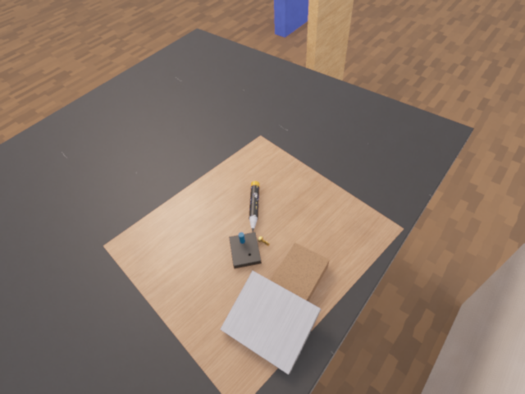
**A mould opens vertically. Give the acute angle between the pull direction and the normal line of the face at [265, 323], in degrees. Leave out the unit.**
19

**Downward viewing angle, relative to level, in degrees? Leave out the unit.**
51

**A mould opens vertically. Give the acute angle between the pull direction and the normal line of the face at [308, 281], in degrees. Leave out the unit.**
0

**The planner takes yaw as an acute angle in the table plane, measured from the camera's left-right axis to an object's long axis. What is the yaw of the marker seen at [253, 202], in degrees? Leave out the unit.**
88

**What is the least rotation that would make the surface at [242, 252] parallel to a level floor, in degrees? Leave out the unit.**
0

